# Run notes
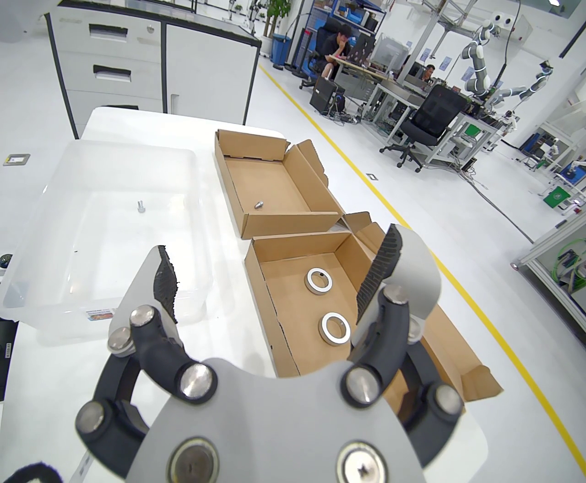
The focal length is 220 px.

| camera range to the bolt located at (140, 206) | 0.40 meters |
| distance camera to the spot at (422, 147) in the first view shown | 3.39 meters |
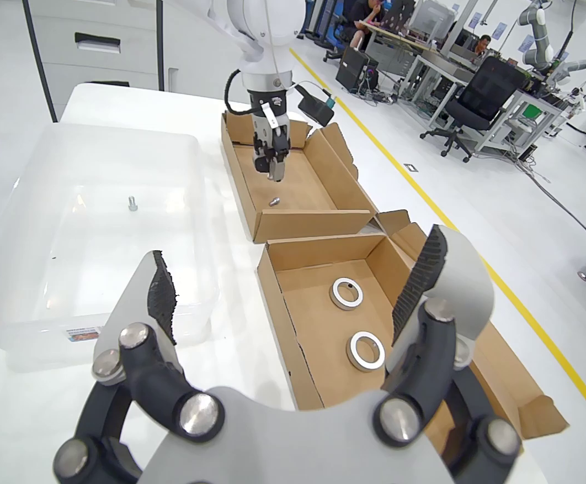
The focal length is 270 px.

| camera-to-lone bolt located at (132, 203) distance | 0.40 meters |
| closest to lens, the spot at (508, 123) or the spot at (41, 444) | the spot at (41, 444) |
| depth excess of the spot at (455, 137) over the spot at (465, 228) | 0.94 meters |
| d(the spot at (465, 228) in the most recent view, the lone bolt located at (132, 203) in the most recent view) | 2.34 meters |
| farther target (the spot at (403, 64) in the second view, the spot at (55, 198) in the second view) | the spot at (403, 64) in the second view |
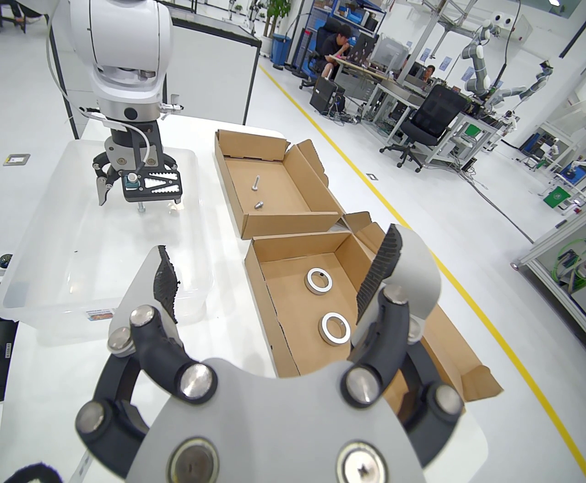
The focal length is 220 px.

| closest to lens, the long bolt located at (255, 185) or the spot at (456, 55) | the long bolt located at (255, 185) |
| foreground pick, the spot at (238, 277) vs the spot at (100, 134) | the spot at (238, 277) |
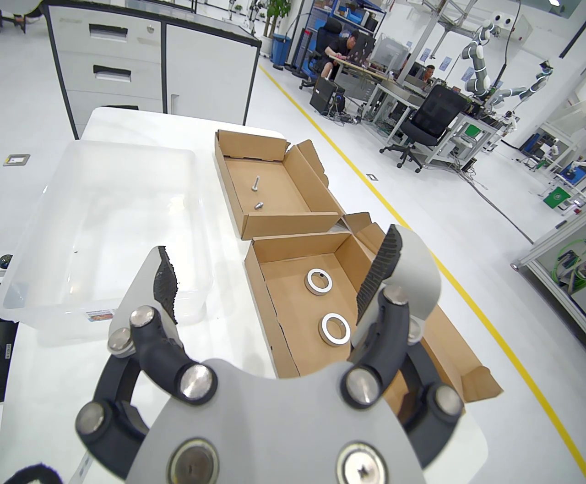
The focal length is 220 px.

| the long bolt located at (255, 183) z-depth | 0.55 meters |
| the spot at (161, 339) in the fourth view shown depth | 0.07 meters |
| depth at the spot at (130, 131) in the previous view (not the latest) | 0.27 meters |
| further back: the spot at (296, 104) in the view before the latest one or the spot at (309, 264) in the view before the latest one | the spot at (296, 104) in the view before the latest one |
